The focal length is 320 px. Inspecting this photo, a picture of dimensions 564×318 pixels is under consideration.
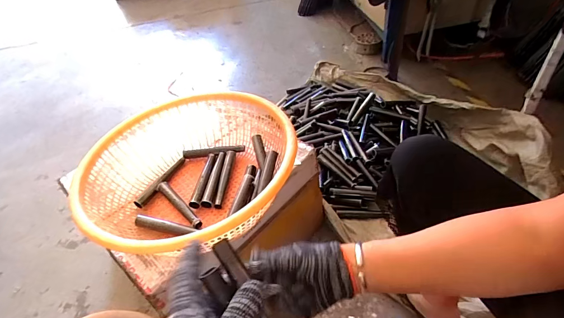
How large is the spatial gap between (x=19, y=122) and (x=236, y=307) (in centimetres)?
176.4

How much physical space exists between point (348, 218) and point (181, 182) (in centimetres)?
47.1

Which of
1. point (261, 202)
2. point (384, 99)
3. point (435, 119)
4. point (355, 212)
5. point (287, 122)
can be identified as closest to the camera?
point (261, 202)

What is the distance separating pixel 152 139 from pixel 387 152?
0.681 meters

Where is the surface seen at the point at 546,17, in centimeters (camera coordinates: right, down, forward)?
(98.7, -52.6, 120.8)

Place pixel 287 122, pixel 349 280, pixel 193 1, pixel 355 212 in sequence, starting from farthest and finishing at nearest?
pixel 193 1 → pixel 355 212 → pixel 287 122 → pixel 349 280

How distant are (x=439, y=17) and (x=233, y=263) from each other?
1462 millimetres

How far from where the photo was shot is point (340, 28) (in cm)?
180.2

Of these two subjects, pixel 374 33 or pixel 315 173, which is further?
pixel 374 33

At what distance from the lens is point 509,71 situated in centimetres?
134.4

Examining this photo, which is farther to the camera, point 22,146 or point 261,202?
point 22,146

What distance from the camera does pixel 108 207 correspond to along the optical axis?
645mm

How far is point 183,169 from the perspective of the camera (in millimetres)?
749

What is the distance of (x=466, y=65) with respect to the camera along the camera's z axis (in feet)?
4.587

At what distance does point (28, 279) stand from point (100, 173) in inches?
21.48

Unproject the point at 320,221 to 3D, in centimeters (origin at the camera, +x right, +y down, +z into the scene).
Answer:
(10.7, 17.6, 90.5)

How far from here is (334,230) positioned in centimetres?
90.6

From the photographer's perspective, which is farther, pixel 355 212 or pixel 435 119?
pixel 435 119

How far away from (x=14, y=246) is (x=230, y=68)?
114.0cm

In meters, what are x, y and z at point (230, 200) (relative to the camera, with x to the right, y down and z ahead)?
(-0.106, 0.084, 0.665)

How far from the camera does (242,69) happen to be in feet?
5.469

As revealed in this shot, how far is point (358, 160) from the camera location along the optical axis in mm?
995

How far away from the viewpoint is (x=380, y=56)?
1.537m
